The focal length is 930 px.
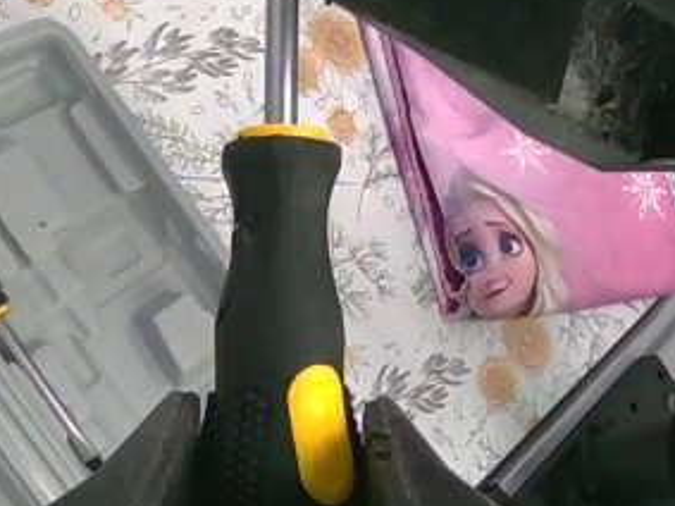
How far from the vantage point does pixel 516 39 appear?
168mm

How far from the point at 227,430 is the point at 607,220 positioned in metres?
0.480

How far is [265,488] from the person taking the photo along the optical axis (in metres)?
0.122

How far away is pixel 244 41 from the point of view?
1.602 ft

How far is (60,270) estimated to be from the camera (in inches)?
14.50

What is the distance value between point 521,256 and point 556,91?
349 millimetres

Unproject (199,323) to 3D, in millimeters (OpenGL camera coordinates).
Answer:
(-59, -30, -390)

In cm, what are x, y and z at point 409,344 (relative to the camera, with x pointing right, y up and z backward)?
(3.7, -4.8, -48.3)

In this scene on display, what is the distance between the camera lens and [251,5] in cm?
50.1

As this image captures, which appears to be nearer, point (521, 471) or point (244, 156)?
point (244, 156)

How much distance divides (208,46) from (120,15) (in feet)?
0.156

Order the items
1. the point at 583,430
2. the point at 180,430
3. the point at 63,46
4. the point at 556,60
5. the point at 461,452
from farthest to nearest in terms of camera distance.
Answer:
the point at 583,430
the point at 461,452
the point at 63,46
the point at 556,60
the point at 180,430

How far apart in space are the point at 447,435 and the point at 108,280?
196 mm

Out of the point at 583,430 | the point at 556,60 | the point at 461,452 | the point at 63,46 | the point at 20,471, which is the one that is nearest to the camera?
the point at 556,60

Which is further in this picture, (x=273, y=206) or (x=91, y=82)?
(x=91, y=82)

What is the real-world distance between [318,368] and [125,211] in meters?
0.291

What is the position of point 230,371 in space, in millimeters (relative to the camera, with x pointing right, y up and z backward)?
(-15, -16, -128)

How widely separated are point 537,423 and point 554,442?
1.4 centimetres

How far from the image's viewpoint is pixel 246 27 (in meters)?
0.493

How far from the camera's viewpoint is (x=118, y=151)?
401 millimetres

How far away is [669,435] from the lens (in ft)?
1.548

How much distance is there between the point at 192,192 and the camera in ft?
1.429

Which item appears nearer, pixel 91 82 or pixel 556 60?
pixel 556 60
